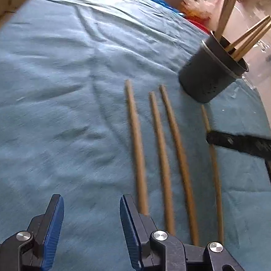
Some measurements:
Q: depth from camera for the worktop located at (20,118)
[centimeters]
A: 15.2
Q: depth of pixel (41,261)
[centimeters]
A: 5.6
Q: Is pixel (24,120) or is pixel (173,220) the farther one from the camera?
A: pixel (173,220)
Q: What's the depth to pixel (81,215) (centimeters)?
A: 14.6
